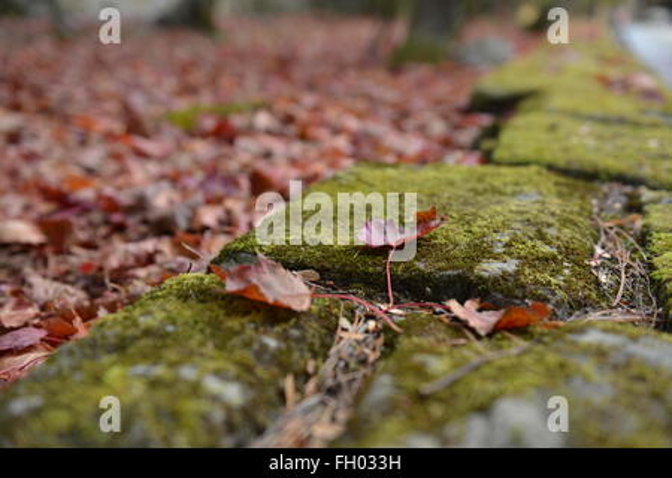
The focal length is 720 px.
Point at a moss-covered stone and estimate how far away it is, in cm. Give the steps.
Position in the image: (472, 239)
Opposite edges: (224, 248), (595, 236)
Size in pixels = √((595 - 224)² + (248 - 236)²) = 371 px
Physical size ≈ 27.9 cm
Distance = focal length · physical size / size in pixels = 720 · 27.9 / 371 = 54.1 cm
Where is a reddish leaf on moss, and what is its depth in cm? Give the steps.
Position in the image: (266, 284)
Opposite edges: (211, 268), (309, 296)
Size in pixels = √((309 - 211)² + (296 - 268)²) = 102 px
Physical size ≈ 6.3 cm
Distance = focal length · physical size / size in pixels = 720 · 6.3 / 102 = 44.5 cm
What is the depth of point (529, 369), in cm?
39.4
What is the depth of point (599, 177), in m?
0.733
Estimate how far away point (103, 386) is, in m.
0.376
